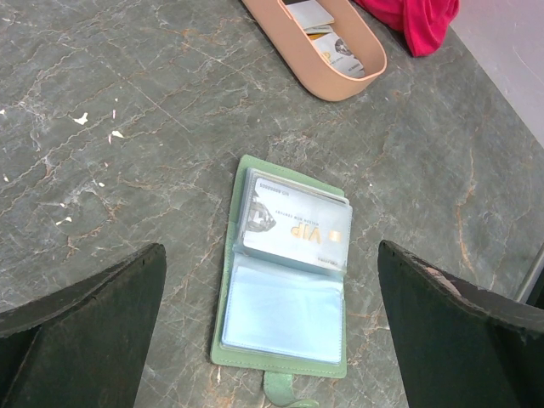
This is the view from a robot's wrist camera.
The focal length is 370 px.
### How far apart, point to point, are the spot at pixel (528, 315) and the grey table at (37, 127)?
0.280 meters

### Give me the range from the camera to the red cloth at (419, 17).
0.465 meters

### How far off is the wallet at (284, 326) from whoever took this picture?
0.258 meters

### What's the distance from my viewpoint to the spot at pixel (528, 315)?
0.075 meters

